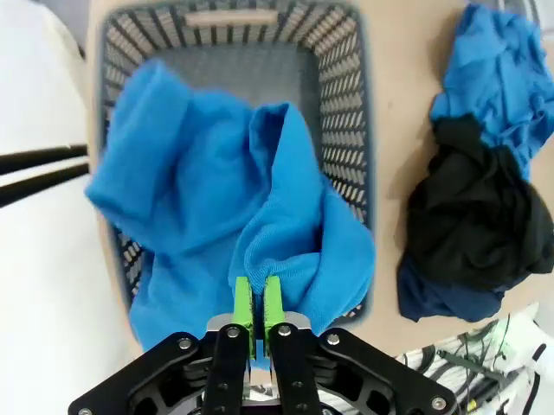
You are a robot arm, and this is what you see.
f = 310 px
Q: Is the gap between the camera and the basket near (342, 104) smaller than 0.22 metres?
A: No.
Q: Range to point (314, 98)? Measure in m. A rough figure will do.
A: 0.35 metres.
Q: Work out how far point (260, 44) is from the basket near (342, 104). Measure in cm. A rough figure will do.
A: 12 centimetres.
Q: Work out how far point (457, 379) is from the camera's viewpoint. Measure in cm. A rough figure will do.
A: 76 centimetres.
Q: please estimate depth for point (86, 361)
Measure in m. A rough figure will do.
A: 0.53 metres.
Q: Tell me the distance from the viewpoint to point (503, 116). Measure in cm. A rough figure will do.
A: 37 centimetres.
